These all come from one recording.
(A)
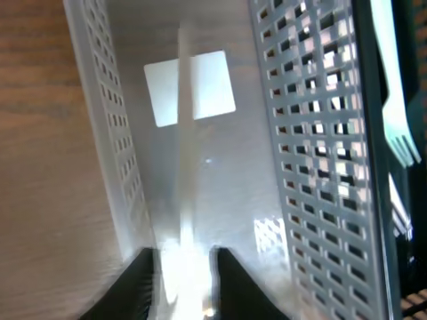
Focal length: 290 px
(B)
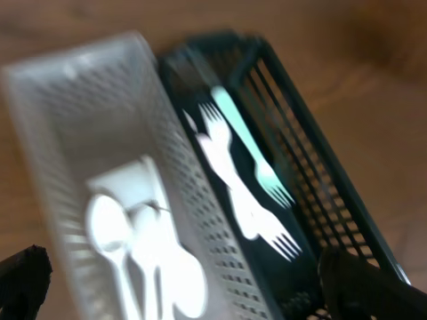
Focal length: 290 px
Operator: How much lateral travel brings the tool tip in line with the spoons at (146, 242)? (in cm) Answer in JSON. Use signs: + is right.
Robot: {"right_cm": -3.6}
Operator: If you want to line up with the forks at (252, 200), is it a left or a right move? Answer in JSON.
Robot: {"value": "right"}
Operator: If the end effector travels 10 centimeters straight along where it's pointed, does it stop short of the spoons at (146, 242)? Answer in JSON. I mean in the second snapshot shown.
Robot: {"value": true}
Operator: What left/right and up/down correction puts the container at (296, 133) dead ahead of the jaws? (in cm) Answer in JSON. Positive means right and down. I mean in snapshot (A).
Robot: {"right_cm": 7.7, "down_cm": -0.4}
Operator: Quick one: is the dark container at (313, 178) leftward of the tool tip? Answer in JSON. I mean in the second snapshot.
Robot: {"value": false}
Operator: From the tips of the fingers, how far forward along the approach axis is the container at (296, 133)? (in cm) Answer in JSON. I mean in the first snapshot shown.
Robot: {"value_cm": 10.9}
